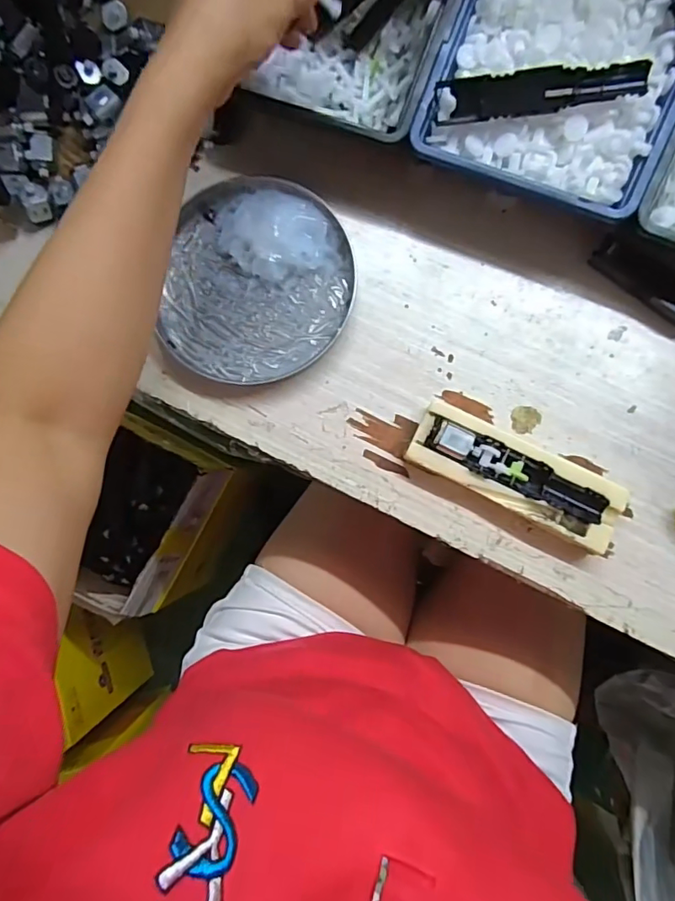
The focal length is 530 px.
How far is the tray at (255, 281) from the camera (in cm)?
37.4
